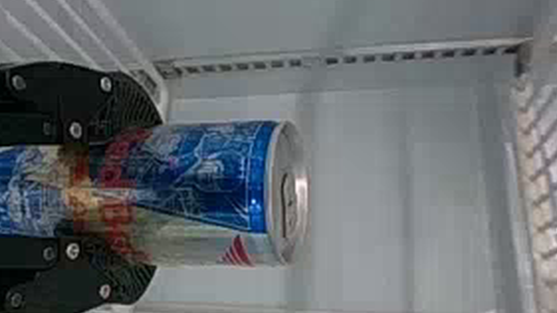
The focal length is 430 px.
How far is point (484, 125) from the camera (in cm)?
32.6
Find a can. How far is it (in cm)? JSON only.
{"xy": [189, 191], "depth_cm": 14.8}
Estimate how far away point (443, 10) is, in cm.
27.6
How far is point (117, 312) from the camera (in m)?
0.30
